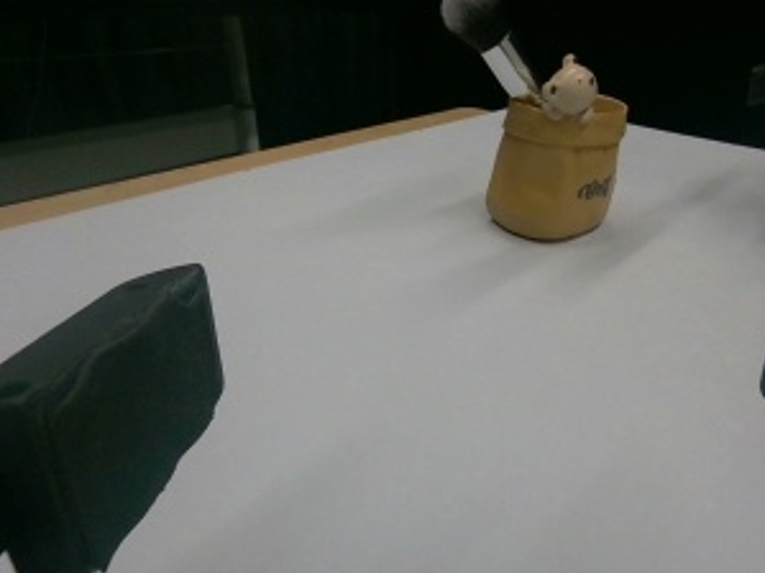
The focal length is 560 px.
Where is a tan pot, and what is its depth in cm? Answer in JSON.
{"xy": [556, 159], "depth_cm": 32.6}
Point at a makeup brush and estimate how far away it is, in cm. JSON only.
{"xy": [487, 37], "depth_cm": 30.8}
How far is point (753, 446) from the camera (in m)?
0.206
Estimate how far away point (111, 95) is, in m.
1.654
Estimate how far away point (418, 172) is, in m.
0.468
